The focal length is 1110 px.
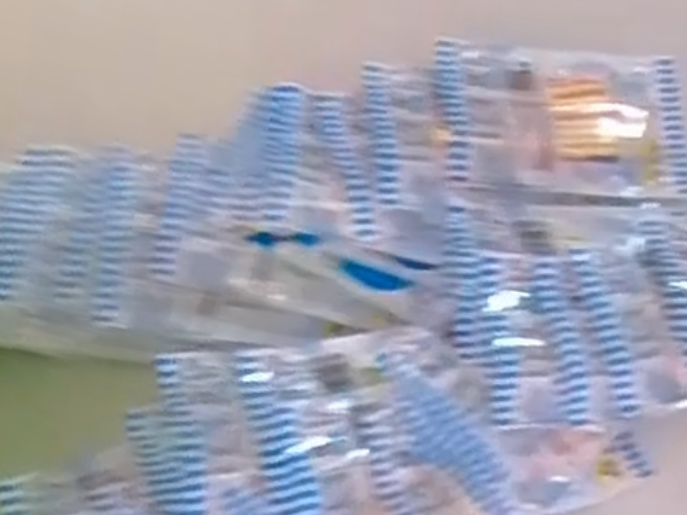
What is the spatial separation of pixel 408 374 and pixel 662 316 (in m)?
0.095

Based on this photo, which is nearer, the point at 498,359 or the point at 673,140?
the point at 498,359

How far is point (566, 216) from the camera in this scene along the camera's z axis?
431mm

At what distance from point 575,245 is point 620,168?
46mm

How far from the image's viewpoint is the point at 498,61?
45.0 centimetres

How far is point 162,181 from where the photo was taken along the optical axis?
0.438 metres

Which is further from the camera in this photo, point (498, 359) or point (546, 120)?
point (546, 120)

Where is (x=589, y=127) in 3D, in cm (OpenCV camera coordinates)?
(10.1, -5.4, 45.1)

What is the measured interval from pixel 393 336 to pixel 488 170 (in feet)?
0.246

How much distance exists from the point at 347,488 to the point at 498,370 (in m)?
0.068

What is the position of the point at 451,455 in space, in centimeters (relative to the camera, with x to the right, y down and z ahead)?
(3.8, 7.1, 39.4)

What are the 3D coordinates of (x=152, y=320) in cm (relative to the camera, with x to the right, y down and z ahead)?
(-7.1, 2.4, 42.8)

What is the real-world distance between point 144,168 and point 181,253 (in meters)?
0.039

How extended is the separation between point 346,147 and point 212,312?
8.1 cm

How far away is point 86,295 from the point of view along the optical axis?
43.0 cm

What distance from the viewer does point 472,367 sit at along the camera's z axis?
0.401 m

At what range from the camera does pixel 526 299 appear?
15.86 inches

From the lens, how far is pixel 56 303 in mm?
431

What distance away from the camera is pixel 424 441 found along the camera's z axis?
1.298 feet

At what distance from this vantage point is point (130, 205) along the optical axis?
1.428 ft

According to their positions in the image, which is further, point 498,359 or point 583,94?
point 583,94
